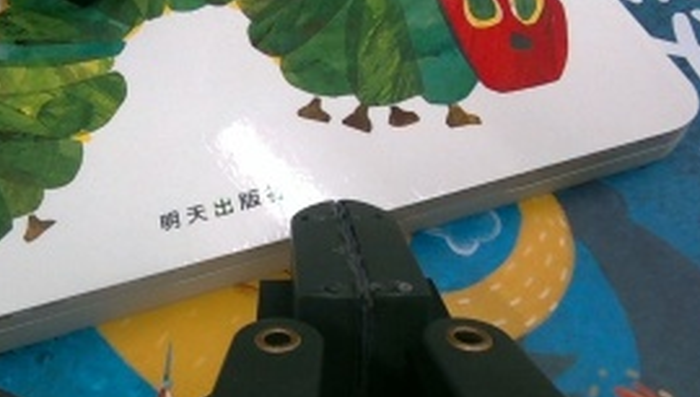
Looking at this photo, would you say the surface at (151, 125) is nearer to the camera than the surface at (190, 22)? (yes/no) Yes
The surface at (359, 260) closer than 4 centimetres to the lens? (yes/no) No
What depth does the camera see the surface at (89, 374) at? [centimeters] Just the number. 10.5
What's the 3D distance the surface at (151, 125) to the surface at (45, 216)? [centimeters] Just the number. 2.6
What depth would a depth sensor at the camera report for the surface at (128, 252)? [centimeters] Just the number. 9.1
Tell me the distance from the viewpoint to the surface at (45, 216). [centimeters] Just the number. 9.5
